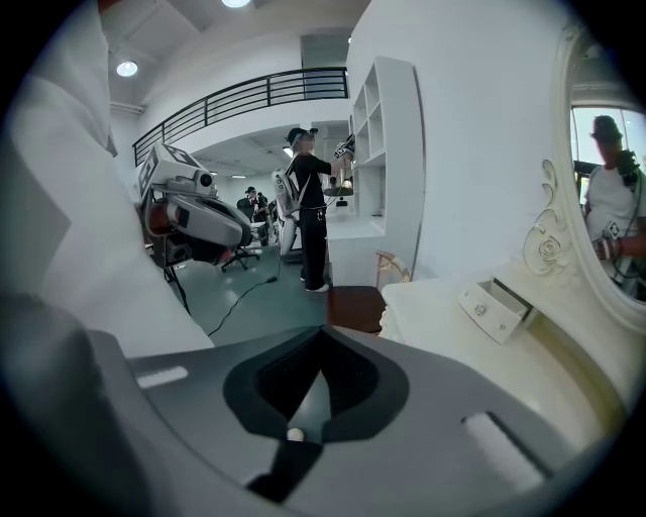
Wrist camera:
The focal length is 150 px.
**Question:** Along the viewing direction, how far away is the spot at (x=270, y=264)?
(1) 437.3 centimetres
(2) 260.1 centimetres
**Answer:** (2) 260.1 centimetres

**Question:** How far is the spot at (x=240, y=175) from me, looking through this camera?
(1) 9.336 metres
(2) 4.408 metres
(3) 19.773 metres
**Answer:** (2) 4.408 metres

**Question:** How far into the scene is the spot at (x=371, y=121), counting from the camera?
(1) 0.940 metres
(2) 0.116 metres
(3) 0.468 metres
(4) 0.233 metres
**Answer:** (1) 0.940 metres

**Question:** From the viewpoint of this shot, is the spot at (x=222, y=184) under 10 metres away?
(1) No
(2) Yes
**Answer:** (2) Yes

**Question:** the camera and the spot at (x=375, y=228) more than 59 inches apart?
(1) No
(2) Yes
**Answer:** (1) No

